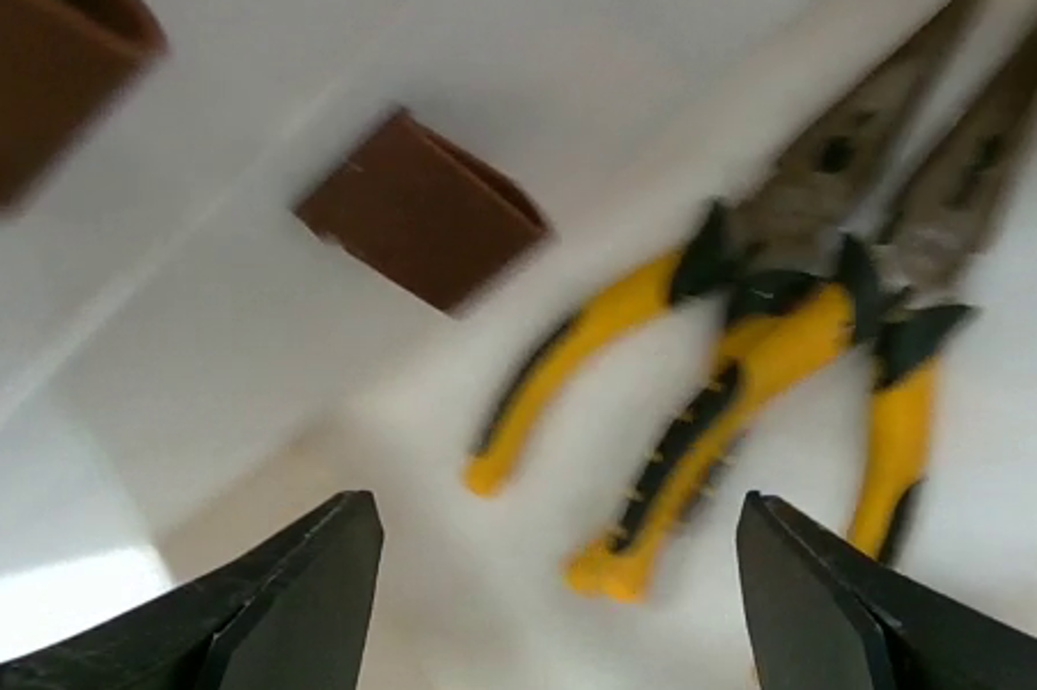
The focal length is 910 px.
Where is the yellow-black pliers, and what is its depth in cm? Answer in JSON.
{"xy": [833, 161], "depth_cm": 20.3}
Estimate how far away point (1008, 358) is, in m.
0.21
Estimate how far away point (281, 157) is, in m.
0.10
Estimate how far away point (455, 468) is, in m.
0.26
